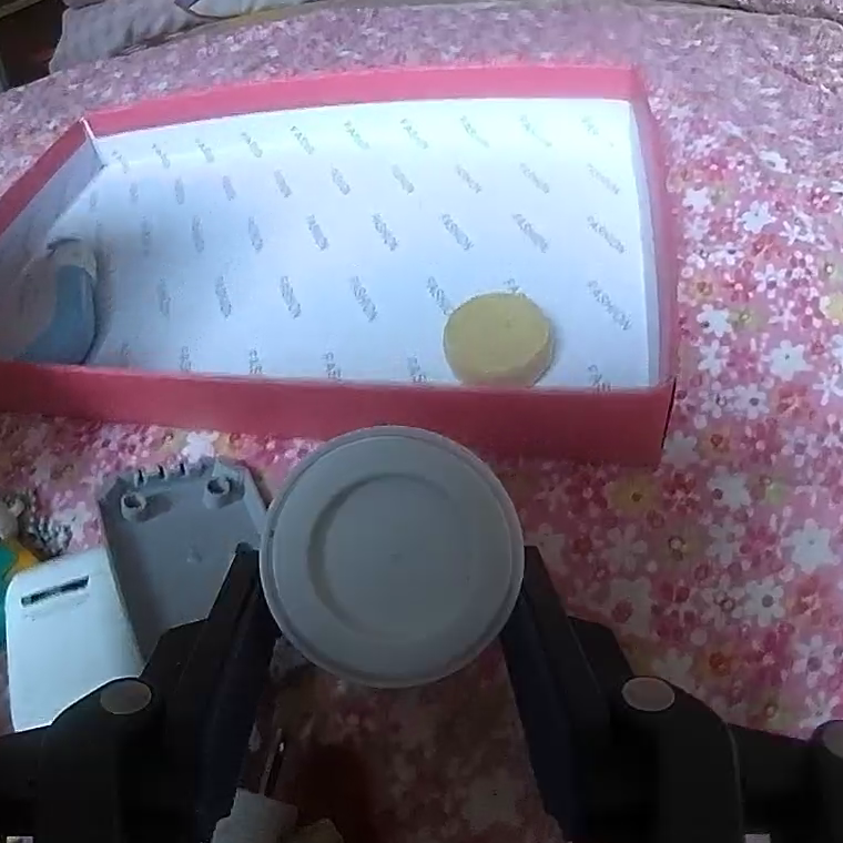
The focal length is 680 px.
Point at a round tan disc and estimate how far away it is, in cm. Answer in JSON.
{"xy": [498, 339], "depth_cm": 19.2}
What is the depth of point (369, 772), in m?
0.135
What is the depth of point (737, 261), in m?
0.206
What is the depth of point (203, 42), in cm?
56.7
